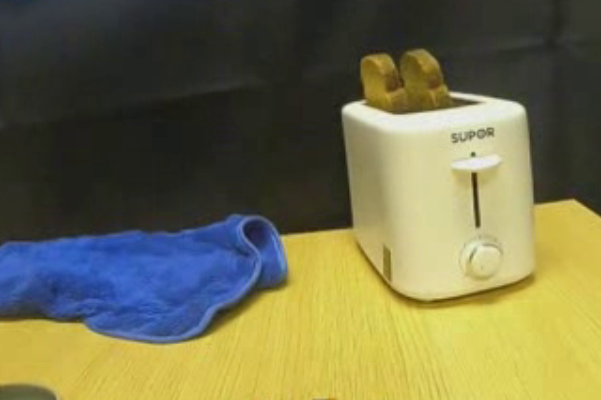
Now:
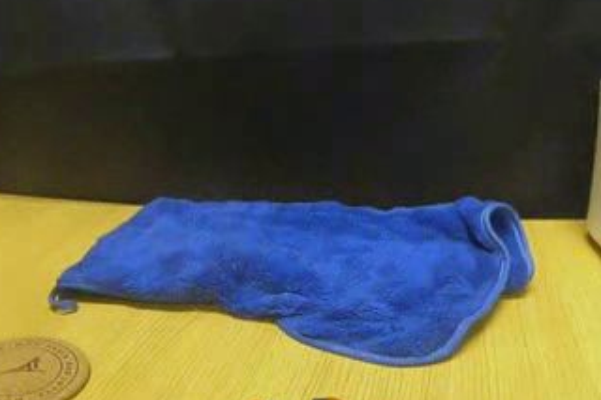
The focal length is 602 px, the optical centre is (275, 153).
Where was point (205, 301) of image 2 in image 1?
[32, 311]
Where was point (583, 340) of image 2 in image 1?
[320, 318]
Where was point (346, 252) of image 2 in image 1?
[139, 266]
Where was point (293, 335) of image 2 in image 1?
[93, 328]
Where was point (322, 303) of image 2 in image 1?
[113, 303]
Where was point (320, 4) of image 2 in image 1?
[112, 71]
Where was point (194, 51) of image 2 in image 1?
[21, 119]
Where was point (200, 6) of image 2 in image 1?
[21, 82]
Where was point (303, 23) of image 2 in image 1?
[101, 88]
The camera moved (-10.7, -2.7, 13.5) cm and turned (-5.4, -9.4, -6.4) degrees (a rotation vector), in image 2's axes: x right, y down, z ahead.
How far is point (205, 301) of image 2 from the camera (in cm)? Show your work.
Same point in image 1: (32, 311)
Lens distortion: too large to triangulate
Depth by eye: about 45.4 cm
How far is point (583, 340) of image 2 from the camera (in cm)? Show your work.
Same point in image 1: (320, 318)
Lens distortion: too large to triangulate
Depth by eye: about 35.0 cm
